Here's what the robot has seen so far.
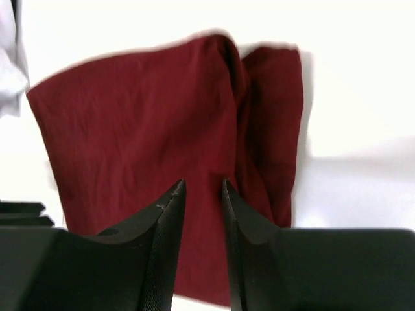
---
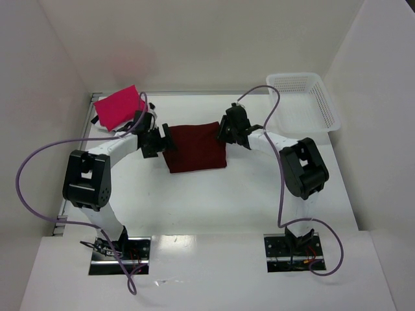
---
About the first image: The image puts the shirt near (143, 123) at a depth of 21.7 centimeters.
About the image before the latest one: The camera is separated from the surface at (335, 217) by 17.3 centimeters.
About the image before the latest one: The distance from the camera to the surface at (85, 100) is 25.2 centimeters.
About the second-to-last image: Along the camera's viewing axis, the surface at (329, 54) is 16.1 centimeters out.
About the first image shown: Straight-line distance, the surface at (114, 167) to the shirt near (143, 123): 5.9 centimeters.
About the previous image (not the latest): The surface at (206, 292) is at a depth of 20.8 centimeters.
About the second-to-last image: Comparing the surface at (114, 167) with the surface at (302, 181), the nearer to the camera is the surface at (302, 181).
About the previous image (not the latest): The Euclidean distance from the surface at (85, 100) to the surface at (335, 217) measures 24.5 centimeters.
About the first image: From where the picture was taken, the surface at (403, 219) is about 15.4 centimeters away.
